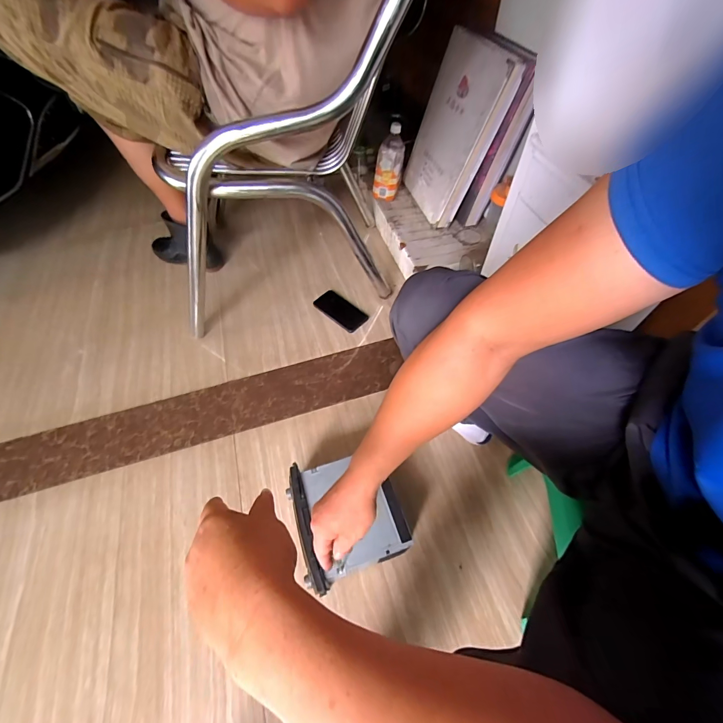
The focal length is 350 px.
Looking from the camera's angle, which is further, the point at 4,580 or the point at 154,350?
the point at 154,350

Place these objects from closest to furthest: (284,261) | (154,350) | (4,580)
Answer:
(4,580)
(154,350)
(284,261)

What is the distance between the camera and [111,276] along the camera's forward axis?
117.2cm

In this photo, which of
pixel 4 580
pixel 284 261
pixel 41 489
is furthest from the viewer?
pixel 284 261

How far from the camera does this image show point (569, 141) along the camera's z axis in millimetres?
576

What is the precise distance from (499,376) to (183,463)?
72.6cm

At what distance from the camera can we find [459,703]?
17.1cm

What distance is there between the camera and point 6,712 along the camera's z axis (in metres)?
0.57

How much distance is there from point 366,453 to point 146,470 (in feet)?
2.05

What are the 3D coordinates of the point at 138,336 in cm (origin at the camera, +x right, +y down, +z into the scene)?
(-63.9, -7.1, 99.1)

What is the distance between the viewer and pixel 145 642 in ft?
2.03

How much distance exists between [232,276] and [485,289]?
1.03 m

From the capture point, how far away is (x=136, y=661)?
606mm

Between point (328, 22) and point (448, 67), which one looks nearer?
point (328, 22)

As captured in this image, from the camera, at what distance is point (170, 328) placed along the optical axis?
3.315 ft

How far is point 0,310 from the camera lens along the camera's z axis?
3.699ft

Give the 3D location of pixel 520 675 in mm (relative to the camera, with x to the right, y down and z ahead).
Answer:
(92, 181, 200)

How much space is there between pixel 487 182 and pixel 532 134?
18.85 inches

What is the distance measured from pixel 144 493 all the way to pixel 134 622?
0.23 m

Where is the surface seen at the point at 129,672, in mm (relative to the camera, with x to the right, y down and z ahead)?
(-401, 537, 598)

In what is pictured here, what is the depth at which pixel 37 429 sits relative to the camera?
33.73 inches

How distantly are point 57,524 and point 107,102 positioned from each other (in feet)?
2.70

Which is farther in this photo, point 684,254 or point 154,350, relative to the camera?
point 154,350
